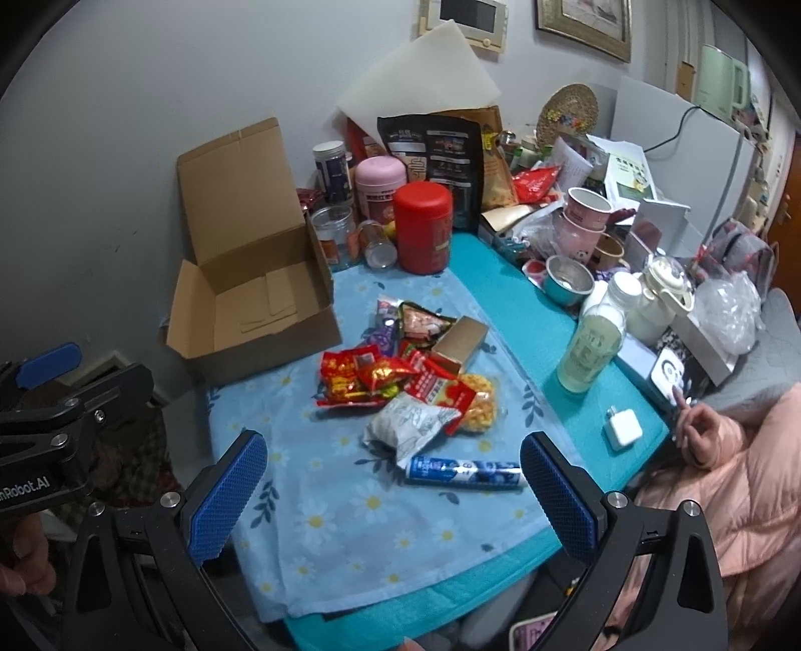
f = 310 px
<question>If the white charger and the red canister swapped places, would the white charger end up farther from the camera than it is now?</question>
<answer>yes</answer>
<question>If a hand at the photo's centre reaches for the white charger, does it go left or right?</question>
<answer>right</answer>
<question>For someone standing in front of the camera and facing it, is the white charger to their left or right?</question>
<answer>left</answer>
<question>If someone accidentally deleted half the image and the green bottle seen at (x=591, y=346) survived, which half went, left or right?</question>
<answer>left</answer>
